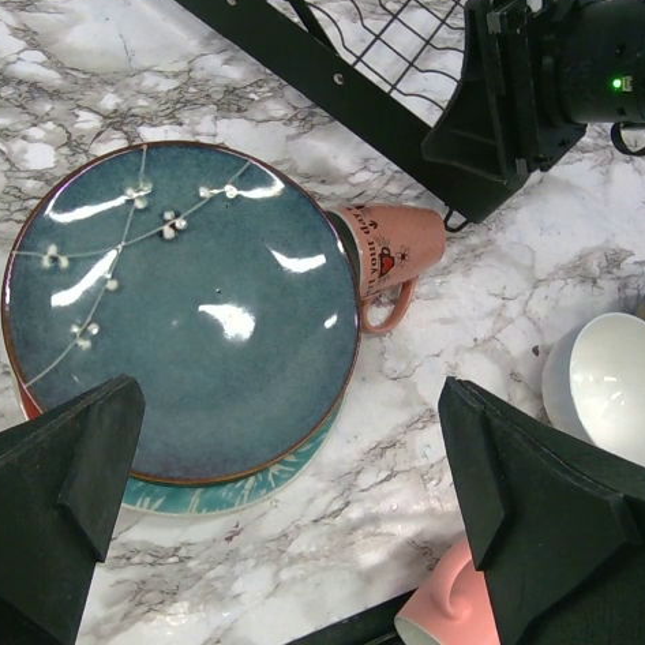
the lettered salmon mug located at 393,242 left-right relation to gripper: right
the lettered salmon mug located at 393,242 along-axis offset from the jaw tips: 20 cm
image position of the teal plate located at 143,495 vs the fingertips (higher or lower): lower
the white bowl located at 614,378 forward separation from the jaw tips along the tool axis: 17 cm
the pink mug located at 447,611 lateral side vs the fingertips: right
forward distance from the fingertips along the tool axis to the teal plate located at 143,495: 4 cm
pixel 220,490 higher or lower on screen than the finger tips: lower
